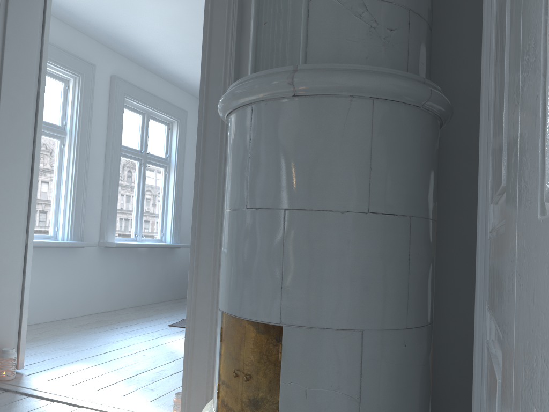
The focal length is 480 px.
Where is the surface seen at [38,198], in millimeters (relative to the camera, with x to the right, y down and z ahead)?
(-2170, -147, 4367)

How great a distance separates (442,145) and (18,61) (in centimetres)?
240

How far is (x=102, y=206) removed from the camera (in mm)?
5018

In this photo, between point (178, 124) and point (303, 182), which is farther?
point (178, 124)

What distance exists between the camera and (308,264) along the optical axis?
50.2 inches

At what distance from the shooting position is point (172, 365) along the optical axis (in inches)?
124

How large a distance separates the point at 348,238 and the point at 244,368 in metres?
0.48

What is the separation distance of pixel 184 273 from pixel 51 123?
278 centimetres

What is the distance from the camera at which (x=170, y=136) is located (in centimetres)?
621

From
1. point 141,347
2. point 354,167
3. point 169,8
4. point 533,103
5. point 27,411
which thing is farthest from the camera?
point 169,8

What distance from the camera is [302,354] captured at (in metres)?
1.26

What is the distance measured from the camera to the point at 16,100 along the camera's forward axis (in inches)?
108

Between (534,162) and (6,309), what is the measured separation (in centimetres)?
300

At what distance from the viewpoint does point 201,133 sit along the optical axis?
2.10m

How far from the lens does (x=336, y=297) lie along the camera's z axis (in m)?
1.26

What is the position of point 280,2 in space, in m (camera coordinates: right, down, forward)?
(0.02, -0.70, 1.58)

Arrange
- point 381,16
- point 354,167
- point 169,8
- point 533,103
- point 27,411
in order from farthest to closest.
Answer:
point 169,8, point 27,411, point 381,16, point 354,167, point 533,103

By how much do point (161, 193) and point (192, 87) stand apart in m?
1.46

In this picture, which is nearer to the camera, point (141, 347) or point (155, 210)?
point (141, 347)

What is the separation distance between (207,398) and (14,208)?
5.39 ft

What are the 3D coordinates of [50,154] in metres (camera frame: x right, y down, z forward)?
(-2.11, -0.56, 4.48)

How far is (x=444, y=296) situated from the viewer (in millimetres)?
1736

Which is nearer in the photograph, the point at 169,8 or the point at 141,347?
the point at 141,347
